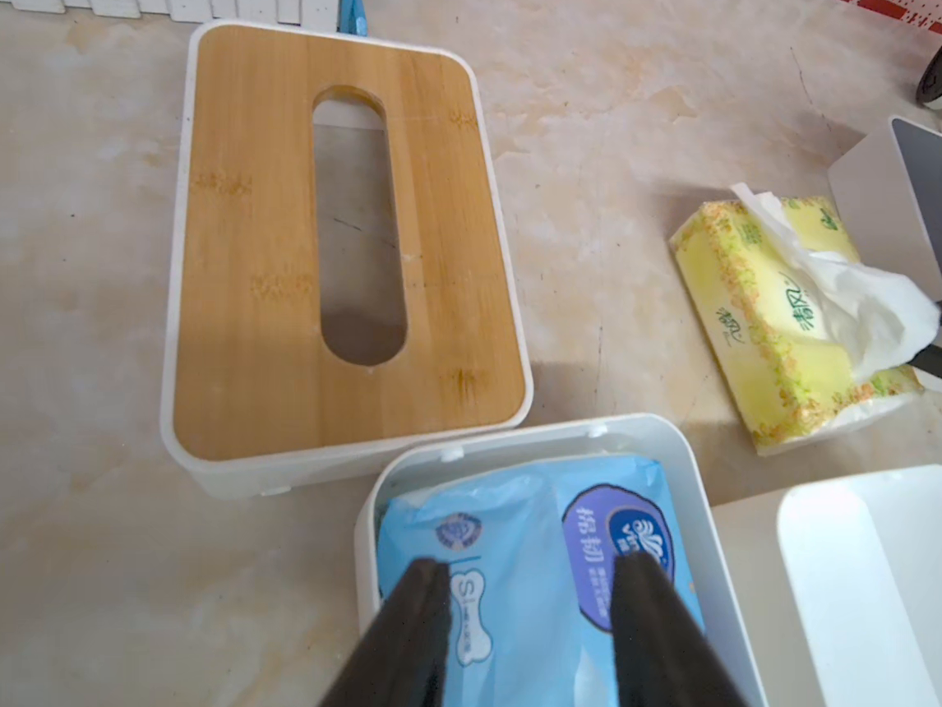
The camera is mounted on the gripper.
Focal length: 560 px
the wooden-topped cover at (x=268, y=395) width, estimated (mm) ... 116
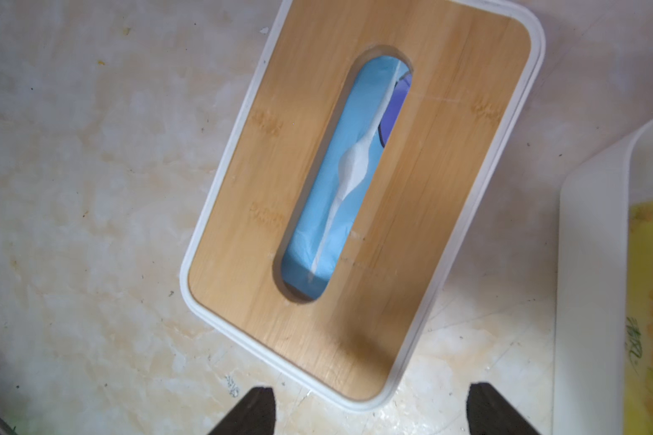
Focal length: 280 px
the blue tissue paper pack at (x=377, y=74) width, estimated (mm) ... 26
